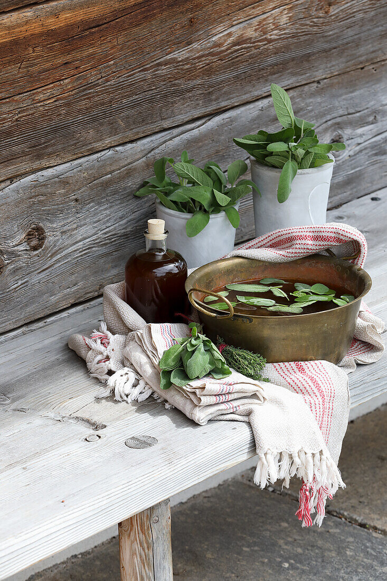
Looking at the picture, what's the actual width of the white glazed planter seen at <298, 200>? Answer: Edge to edge, the white glazed planter seen at <298, 200> spans 0.4ft.
Please tell me the depth of the dark glass bottle seen at <156, 279> as seen from the camera. Answer: From the lens, the dark glass bottle seen at <156, 279> is about 4.9ft away.
Ignore everything else; how wide is the dark glass bottle seen at <156, 279>? Answer: The real width of the dark glass bottle seen at <156, 279> is roughly 0.3ft.
